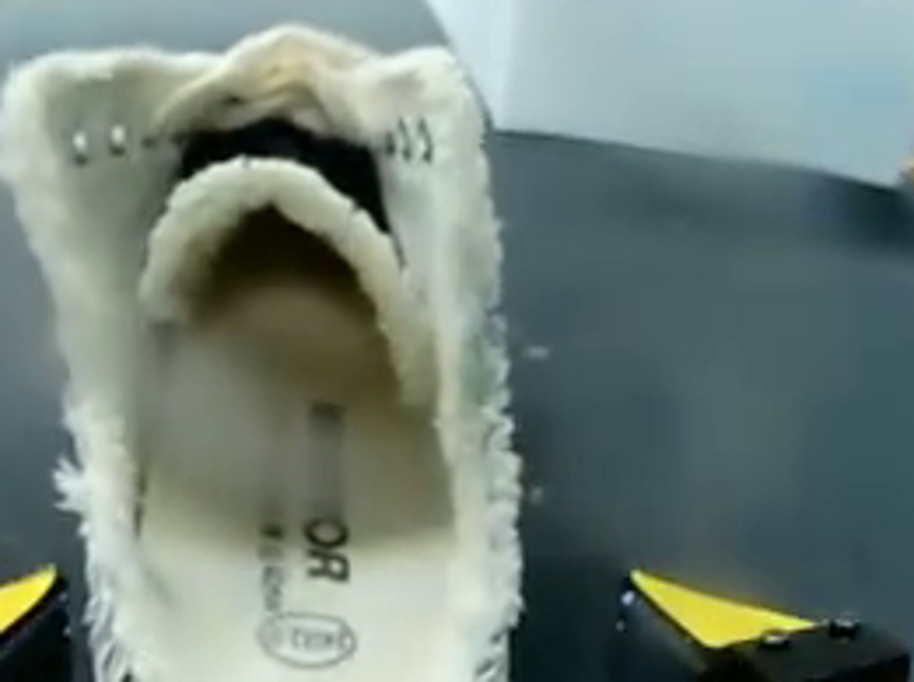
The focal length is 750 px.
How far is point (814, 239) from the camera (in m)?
0.317
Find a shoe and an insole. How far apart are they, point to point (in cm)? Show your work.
Shoe: at (292, 389), depth ≈ 17.0 cm
Insole: at (292, 498), depth ≈ 15.0 cm
Offset in the image plane ≈ 2.1 cm
Depth offset = 17.0 − 15.0 = 2.0 cm
Distance = √(offset in the image plane² + depth offset²) = √(2.1² + 2.0²) = 2.9 cm
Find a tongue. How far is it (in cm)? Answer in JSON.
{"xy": [229, 197], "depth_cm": 13.3}
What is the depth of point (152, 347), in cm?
15.2
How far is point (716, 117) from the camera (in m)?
0.368
